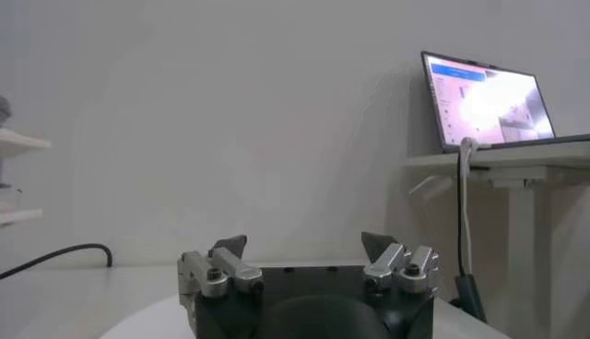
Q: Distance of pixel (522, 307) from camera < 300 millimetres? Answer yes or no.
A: No
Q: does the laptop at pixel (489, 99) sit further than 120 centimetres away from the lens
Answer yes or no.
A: No
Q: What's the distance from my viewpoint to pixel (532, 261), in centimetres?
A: Approx. 52.4 centimetres
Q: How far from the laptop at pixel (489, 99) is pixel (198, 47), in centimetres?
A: Approx. 69.4 centimetres
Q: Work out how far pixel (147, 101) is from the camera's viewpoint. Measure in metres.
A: Approx. 0.564 metres
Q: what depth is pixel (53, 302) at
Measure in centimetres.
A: Approx. 37.6 centimetres
